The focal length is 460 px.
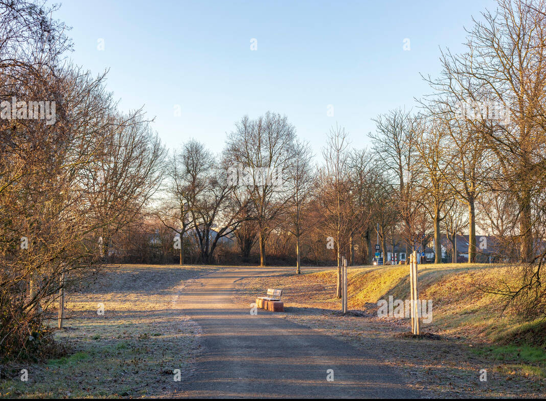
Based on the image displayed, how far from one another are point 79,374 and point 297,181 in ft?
82.5

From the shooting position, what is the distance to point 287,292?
28303mm

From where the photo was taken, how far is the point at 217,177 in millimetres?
52038

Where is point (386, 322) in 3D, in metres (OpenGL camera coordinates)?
(4.08, -4.39, -16.69)

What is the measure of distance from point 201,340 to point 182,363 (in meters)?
2.59

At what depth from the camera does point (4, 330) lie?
872cm

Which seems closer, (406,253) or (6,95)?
(6,95)

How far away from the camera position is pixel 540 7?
13133mm

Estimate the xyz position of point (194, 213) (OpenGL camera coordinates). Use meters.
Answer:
(-8.63, -1.48, -50.13)

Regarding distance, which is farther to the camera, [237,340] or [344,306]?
[344,306]

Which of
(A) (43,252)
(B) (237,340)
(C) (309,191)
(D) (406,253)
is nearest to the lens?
(A) (43,252)

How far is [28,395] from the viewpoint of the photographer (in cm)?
681

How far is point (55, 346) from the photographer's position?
9973 mm

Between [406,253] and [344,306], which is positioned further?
[406,253]

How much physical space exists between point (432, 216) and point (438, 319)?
15758 millimetres

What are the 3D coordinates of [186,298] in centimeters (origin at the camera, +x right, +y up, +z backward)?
(-440, -503, -2327)

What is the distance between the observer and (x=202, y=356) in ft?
32.8

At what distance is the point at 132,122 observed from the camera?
11.7m

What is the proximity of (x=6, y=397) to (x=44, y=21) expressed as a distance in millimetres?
5946

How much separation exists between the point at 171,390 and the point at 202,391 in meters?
0.58

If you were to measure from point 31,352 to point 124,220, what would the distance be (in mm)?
4220

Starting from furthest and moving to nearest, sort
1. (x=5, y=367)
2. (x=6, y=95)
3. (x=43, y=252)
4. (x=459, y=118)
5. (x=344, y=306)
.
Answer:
(x=344, y=306) → (x=459, y=118) → (x=43, y=252) → (x=5, y=367) → (x=6, y=95)

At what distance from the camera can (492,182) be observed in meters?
12.2
